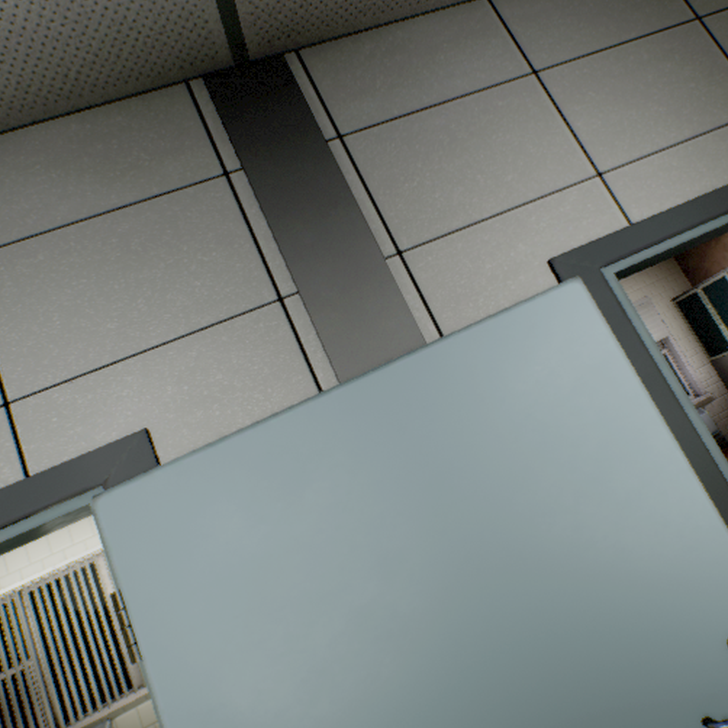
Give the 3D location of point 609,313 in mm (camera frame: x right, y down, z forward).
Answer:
(817, -166, 1469)

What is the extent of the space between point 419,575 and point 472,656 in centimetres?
22

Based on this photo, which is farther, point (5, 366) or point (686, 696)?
point (5, 366)

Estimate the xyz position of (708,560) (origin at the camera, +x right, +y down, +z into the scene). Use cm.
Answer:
(87, 50, 111)

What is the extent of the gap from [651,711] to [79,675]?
6.54 metres

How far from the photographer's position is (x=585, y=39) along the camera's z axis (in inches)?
70.0

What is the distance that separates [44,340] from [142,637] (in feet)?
2.88

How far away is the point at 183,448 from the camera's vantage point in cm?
138

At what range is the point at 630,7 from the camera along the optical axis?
1824 mm

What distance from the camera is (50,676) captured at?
561 cm

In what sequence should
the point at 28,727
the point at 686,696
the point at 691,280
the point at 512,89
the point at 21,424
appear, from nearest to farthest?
1. the point at 686,696
2. the point at 21,424
3. the point at 512,89
4. the point at 28,727
5. the point at 691,280

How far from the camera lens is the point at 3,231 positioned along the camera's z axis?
60.3 inches

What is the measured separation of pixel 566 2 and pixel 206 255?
177cm

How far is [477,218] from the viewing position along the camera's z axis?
1573 mm

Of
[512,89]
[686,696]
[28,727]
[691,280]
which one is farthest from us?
[691,280]

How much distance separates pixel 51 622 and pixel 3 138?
6.35 m

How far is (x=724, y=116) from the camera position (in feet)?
5.58

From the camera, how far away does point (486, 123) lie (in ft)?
5.47

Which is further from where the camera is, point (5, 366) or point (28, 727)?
point (28, 727)

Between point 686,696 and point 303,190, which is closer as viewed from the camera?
point 686,696

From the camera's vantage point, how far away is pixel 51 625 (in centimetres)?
595

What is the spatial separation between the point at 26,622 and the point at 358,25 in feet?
23.1

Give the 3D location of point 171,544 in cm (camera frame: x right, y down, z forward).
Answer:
(-47, 45, 121)
